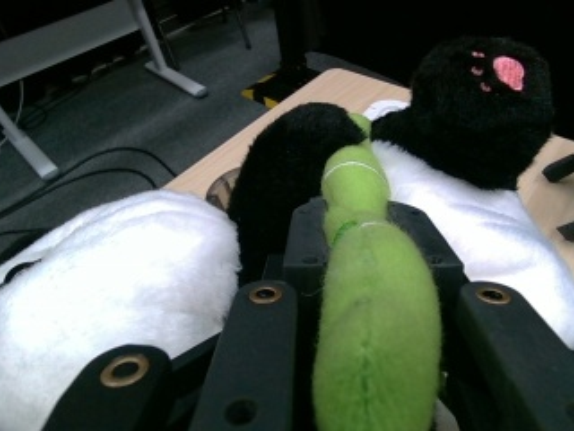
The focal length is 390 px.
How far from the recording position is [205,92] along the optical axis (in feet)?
6.443

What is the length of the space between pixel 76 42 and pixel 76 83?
1.241 ft

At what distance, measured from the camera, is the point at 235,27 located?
2.498 metres

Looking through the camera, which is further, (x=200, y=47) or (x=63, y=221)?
(x=200, y=47)

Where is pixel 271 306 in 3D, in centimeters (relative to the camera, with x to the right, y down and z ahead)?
(-0.3, 1.7, 7.2)

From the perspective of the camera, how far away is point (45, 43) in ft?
5.798

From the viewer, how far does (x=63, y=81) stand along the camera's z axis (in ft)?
7.085

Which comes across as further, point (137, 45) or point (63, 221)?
point (137, 45)

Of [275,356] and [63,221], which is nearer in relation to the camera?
[275,356]

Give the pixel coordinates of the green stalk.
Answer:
[373,297]

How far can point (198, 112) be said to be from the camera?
6.184ft

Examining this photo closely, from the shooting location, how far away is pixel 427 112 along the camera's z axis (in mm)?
130

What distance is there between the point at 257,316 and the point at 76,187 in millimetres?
1749

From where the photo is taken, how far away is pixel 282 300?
0.240 ft

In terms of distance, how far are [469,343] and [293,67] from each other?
1.792 meters

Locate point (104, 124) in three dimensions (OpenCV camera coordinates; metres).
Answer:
(-0.847, -0.425, 1.906)

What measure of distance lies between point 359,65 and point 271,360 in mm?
1643

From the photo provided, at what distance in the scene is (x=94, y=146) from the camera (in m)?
1.794
